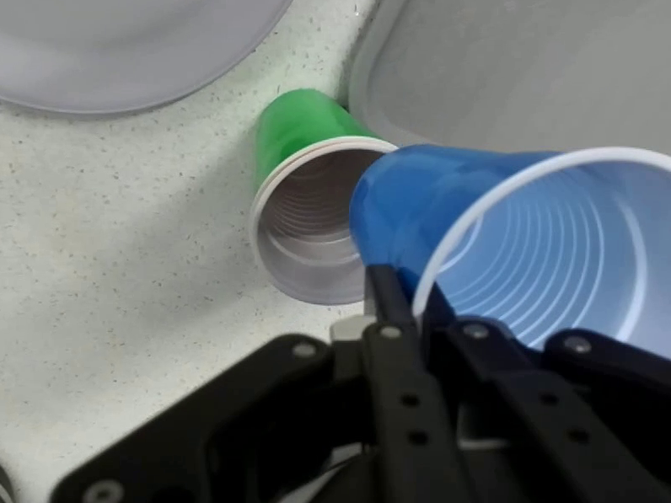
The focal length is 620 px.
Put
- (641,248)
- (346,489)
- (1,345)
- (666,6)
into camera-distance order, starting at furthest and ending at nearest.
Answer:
(1,345)
(666,6)
(641,248)
(346,489)

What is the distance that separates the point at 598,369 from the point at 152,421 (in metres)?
0.080

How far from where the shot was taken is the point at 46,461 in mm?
531

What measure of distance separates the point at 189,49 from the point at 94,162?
0.099m

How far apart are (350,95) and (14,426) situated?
0.387 meters

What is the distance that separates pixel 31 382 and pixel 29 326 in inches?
2.30

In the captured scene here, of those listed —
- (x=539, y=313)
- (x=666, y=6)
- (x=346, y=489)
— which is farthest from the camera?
(x=666, y=6)

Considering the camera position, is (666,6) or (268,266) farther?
(666,6)

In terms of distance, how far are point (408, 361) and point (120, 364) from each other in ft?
1.377

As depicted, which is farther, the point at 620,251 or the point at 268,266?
the point at 268,266

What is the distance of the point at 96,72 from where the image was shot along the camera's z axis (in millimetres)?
344

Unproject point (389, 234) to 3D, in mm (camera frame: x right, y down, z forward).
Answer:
(15, -5, 180)

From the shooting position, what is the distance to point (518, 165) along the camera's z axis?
0.149 m

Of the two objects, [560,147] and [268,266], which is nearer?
[268,266]

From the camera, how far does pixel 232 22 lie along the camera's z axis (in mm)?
346

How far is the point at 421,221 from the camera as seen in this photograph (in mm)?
164

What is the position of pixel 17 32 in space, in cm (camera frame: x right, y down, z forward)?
(-17.4, -12.0, 32.5)

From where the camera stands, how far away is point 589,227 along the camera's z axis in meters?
0.194

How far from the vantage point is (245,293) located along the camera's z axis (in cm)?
47.2

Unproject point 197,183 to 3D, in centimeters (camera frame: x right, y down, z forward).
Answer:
(-9.3, -4.6, 40.9)

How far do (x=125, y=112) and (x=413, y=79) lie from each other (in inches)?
7.23

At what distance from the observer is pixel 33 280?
42.4 cm

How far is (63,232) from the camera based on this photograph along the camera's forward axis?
1.338 ft
